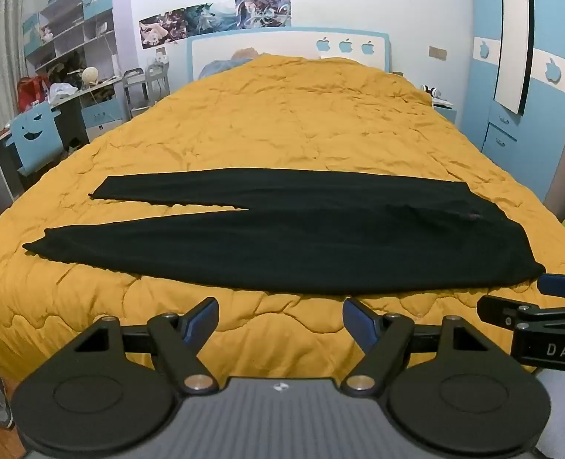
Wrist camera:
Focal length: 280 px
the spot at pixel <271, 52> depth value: 69.0 inches
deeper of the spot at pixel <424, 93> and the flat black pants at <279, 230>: the spot at pixel <424, 93>
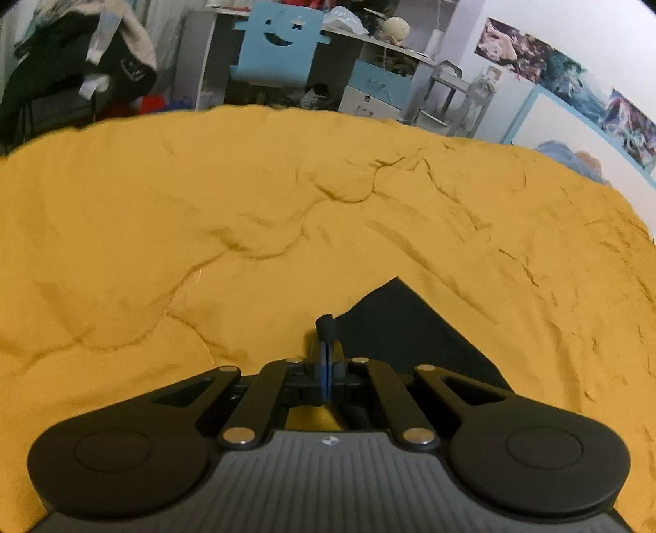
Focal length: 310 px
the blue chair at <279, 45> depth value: 46.8 inches
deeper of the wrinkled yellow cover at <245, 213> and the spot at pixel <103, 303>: the wrinkled yellow cover at <245, 213>
